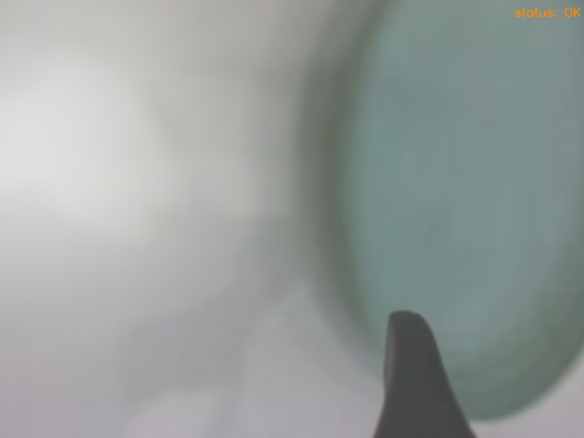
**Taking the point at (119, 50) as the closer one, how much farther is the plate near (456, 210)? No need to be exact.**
about 3 in

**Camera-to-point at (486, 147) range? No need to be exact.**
about 10 in

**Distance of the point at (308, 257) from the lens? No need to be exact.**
about 8 in

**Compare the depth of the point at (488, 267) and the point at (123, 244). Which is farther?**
the point at (488, 267)

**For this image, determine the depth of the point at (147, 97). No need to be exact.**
about 6 in

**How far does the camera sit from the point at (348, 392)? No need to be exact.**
about 9 in

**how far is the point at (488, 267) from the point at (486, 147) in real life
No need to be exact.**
about 2 in

